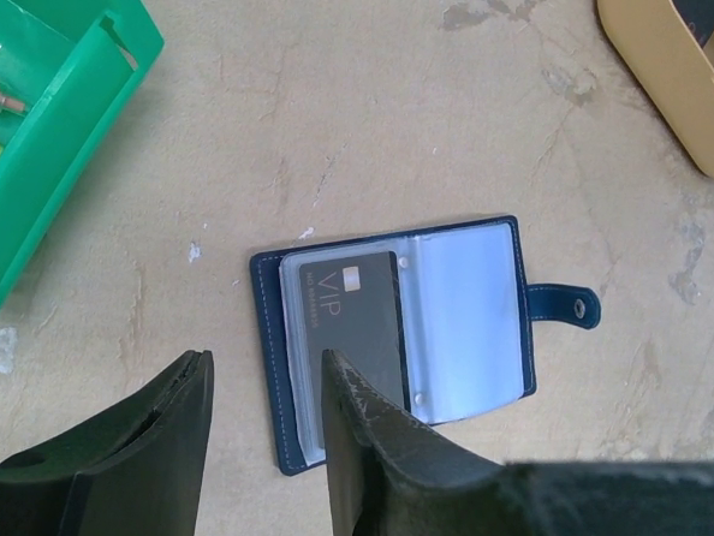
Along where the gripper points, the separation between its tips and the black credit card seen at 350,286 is 0.08 m.
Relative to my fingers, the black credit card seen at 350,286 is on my right.
